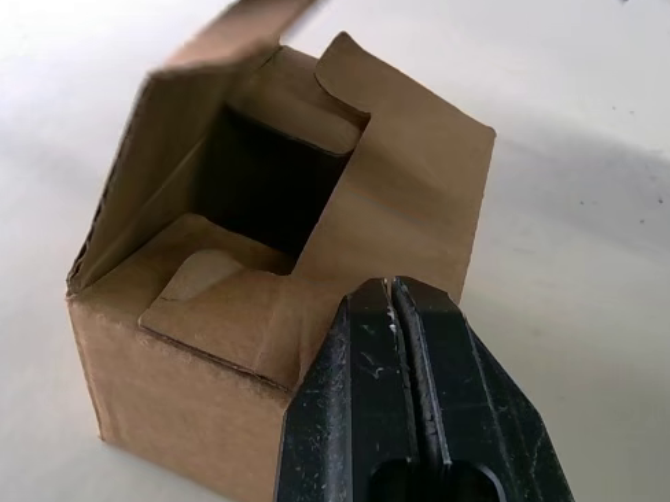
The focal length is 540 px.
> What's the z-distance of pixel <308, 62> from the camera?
About 5.7in from the camera.
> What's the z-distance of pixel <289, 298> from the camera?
About 3.8in from the camera.
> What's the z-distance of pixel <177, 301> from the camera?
About 3.6in from the camera.
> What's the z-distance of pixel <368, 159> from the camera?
About 5.1in from the camera.
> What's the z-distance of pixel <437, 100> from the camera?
About 5.9in from the camera.
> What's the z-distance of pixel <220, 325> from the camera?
About 3.6in from the camera.
